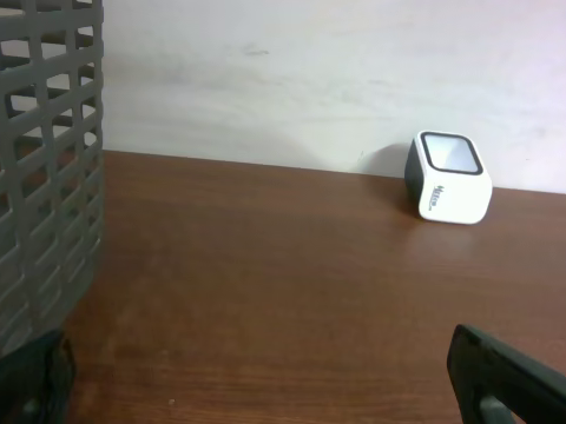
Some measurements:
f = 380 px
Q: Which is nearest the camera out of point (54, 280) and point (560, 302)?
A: Point (54, 280)
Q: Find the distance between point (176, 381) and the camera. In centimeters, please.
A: 27.4 centimeters
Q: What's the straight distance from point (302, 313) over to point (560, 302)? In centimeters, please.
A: 27.6 centimeters
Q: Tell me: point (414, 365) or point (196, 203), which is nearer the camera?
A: Point (414, 365)
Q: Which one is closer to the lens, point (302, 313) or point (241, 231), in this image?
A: Point (302, 313)
